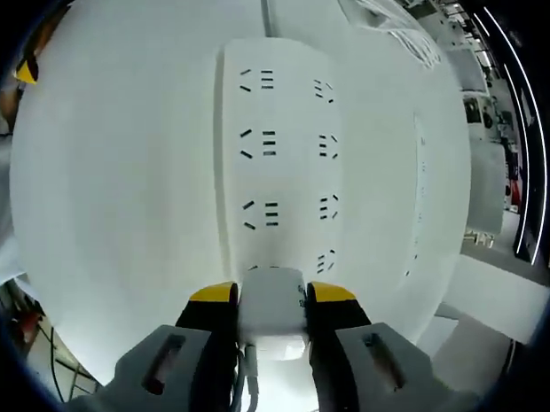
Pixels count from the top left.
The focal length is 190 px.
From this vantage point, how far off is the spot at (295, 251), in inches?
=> Depth: 5.1 in.
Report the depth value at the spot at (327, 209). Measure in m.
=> 0.138 m.
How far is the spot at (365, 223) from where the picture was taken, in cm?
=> 19.8 cm or so.
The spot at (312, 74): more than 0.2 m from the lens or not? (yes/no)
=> no
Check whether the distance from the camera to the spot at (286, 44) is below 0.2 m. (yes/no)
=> yes
